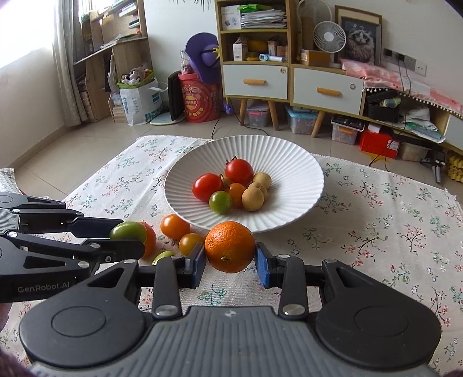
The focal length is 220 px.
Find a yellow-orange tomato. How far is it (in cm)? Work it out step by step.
Pixel: (237, 189)
Opposite edges: (233, 207), (238, 183)
Apparent size = √((238 - 233)² + (207 - 183)²) = 25 px
Real size ≈ 3.1 cm
Depth = focal length · real size / apparent size = 220 · 3.1 / 25 = 27.3 cm
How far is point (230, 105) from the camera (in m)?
1.247
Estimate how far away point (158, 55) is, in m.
1.410
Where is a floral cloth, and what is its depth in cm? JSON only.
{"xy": [396, 228], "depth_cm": 23.7}
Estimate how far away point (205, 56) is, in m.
1.088
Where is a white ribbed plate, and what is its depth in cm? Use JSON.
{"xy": [296, 174], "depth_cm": 29.2}
